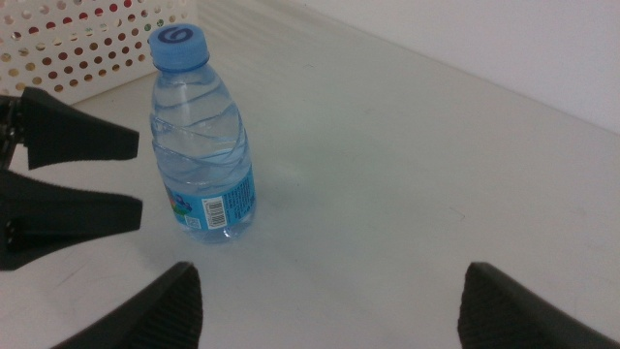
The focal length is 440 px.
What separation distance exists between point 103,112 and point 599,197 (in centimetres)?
50.2

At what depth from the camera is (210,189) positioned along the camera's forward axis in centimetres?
30.4

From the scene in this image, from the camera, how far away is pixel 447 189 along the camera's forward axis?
404 mm

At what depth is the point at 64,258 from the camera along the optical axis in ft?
1.110

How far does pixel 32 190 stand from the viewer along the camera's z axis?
0.691 feet

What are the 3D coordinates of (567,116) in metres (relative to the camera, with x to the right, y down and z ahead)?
(0.294, -0.067, 0.491)

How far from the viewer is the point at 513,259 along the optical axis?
348 mm

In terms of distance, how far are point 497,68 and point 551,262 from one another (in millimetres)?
265

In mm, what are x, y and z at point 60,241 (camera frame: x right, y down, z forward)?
(-128, 34, 232)

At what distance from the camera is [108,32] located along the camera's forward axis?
0.468 metres

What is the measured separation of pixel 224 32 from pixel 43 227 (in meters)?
0.471

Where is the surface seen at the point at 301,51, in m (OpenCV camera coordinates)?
(-0.002, -0.169, 0.592)

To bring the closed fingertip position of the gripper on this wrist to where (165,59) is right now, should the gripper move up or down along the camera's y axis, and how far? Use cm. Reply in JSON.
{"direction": "up", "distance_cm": 9.8}

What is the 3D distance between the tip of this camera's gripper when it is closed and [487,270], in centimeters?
4.0

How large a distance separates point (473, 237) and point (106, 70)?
0.419 meters

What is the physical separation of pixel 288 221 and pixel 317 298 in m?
0.077

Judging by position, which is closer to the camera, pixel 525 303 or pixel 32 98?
pixel 525 303

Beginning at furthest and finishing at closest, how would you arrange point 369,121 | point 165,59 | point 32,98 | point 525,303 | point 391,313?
point 369,121 → point 391,313 → point 32,98 → point 165,59 → point 525,303

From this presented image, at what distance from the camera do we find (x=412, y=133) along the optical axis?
0.465 metres

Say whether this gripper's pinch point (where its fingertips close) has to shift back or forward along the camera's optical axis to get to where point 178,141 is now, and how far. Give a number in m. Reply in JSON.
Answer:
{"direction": "forward", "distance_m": 0.159}

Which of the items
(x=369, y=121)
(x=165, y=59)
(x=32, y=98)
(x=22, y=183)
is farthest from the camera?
(x=369, y=121)

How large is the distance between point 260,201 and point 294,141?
3.57 inches

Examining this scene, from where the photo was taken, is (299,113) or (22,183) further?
(299,113)

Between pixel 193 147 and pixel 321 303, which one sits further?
pixel 321 303

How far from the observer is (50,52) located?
0.437m

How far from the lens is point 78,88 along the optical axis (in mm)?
481

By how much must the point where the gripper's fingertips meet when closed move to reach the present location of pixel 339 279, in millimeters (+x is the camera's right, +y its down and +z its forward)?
(20, 45, 211)
